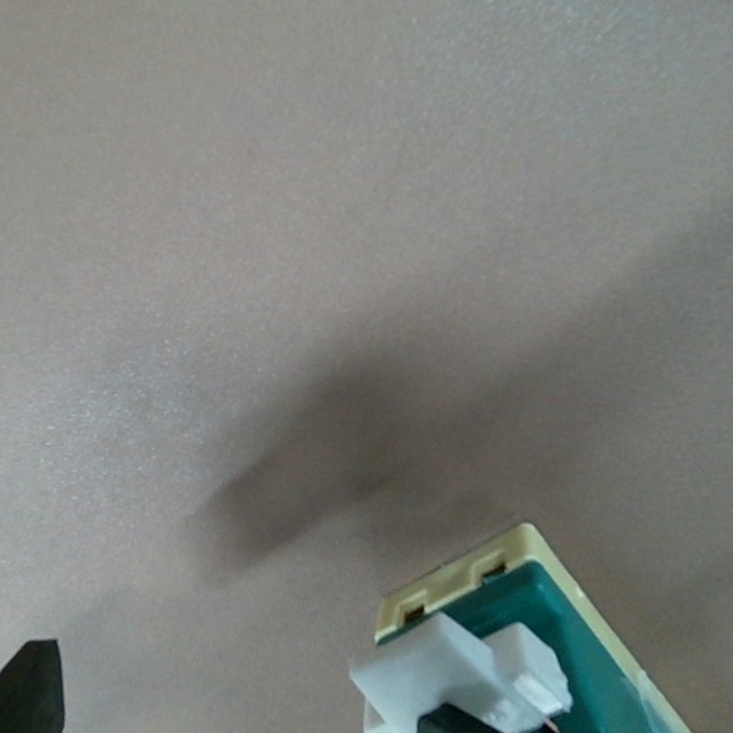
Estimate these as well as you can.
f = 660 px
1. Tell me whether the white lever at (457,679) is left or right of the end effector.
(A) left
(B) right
(B) right
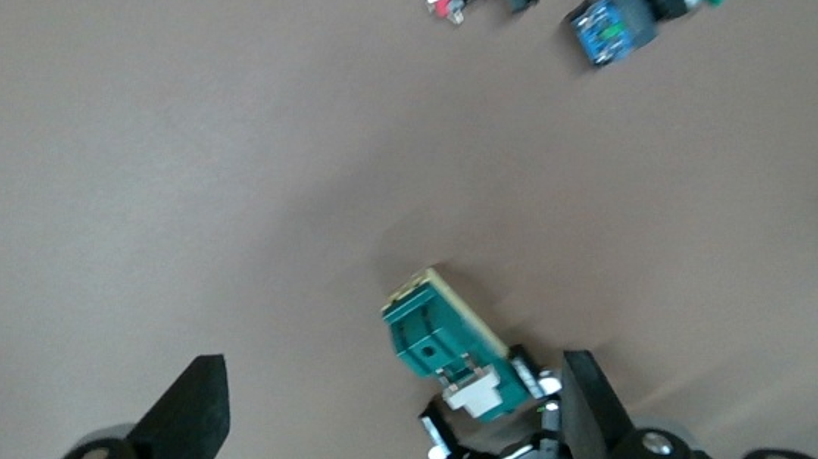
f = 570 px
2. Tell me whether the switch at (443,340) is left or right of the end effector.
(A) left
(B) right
(B) right
